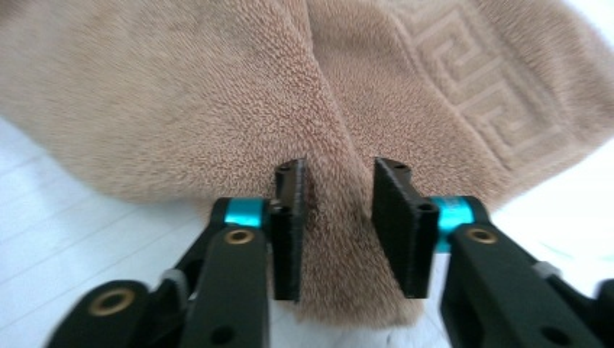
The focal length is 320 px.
Looking through the camera, the towel at (x=181, y=87) is about 14 cm away.
Along the camera's viewing axis, the surface at (x=393, y=219) is 9 cm out.
In terms of distance to the camera, between the surface at (x=181, y=247) and the surface at (x=322, y=54) the larger belongs to the surface at (x=322, y=54).
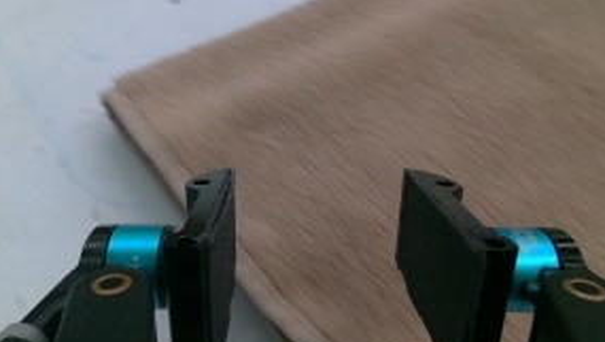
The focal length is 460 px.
Looking through the camera, the surface at (x=20, y=185) is about 17 cm away.
Along the camera's viewing axis, the surface at (x=591, y=287) is 7 cm out.
